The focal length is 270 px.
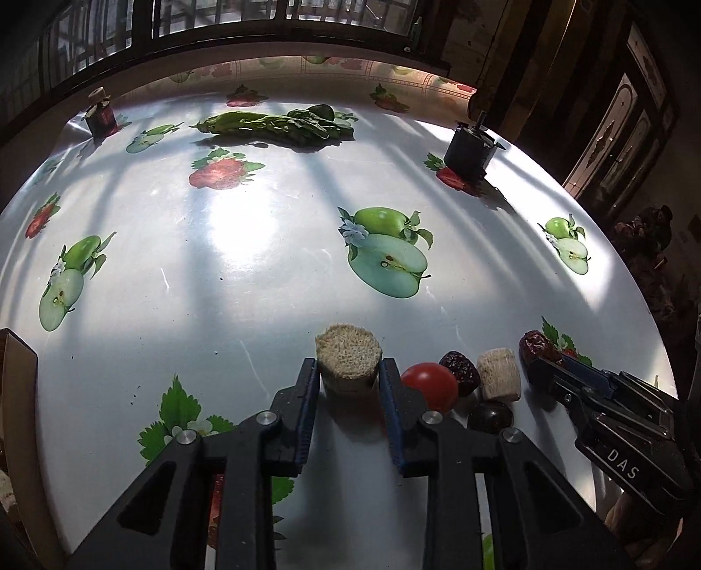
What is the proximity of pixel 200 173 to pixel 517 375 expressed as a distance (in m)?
0.300

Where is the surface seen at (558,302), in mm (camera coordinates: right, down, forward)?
(202, 7, 202)

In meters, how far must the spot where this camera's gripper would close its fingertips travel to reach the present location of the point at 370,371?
0.023

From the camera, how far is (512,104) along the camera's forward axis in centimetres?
83.3

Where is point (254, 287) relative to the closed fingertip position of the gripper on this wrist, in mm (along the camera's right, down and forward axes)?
(-56, -40, 24)

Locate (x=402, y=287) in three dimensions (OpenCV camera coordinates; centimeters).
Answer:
(3.5, -0.5, 17.5)

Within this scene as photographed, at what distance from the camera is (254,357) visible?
0.433ft

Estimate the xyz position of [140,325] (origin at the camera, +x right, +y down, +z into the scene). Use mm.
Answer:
(-125, 18, 125)

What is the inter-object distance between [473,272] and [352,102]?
0.393 m

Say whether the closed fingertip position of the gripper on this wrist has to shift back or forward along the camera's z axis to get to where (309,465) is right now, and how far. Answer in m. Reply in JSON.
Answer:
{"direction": "back", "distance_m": 0.023}

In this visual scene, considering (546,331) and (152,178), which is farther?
(152,178)

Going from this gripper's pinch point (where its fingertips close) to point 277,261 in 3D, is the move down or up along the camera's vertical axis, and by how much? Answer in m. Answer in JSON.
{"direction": "up", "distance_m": 0.056}

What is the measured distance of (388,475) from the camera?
0.361ft

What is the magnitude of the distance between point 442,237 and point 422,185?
0.261ft

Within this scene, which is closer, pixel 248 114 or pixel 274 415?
pixel 274 415

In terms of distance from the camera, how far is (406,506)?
101 millimetres

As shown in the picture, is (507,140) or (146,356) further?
(507,140)

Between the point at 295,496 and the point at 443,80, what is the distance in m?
0.646

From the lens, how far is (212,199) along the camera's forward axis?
0.192m

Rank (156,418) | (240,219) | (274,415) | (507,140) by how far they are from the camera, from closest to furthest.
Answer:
(274,415), (156,418), (240,219), (507,140)

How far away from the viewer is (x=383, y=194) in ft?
0.765

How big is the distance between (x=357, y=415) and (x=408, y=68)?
564 millimetres

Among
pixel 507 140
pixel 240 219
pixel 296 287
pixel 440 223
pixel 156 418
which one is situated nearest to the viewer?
pixel 156 418

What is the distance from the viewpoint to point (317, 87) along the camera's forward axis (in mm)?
380

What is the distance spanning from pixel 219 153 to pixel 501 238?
0.307 m

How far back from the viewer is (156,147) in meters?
0.235

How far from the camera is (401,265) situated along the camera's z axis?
18.6 cm
